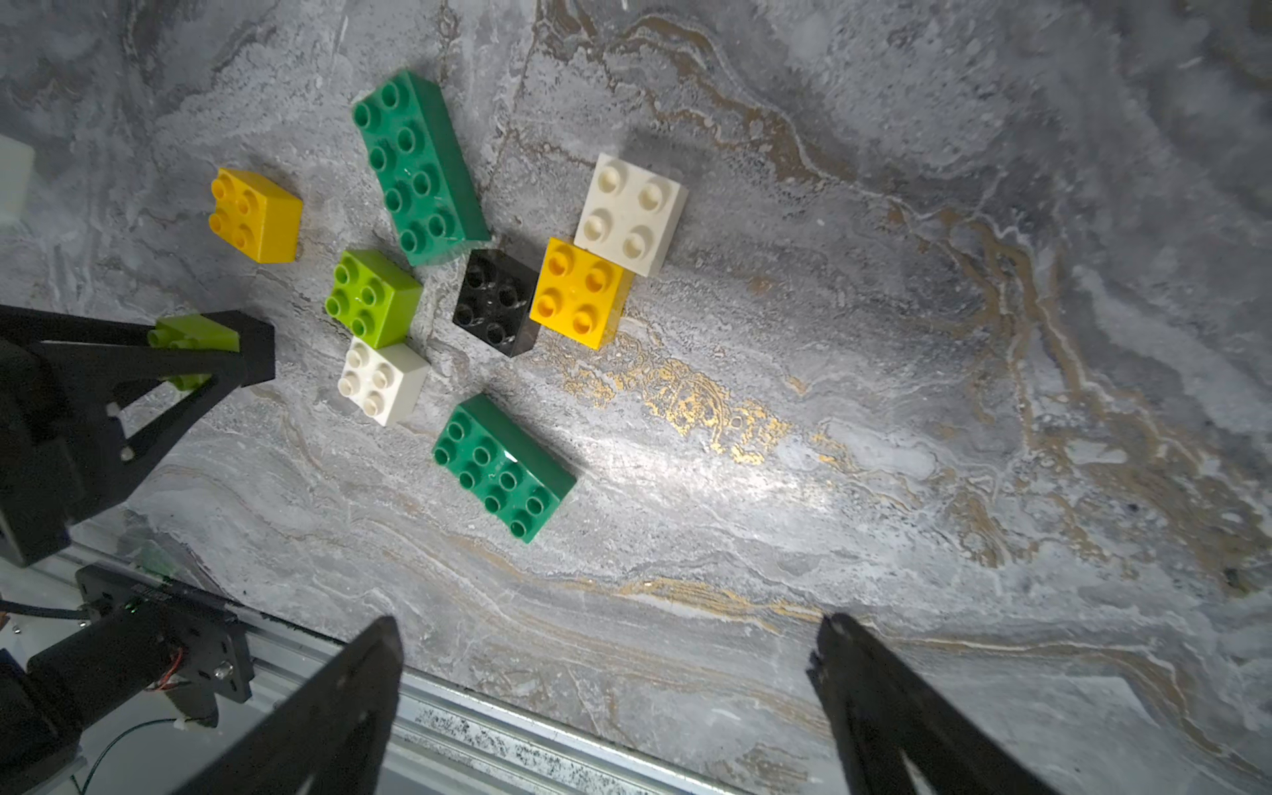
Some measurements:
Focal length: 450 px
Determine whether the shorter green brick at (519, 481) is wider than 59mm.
No
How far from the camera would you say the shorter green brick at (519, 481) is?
7.9in
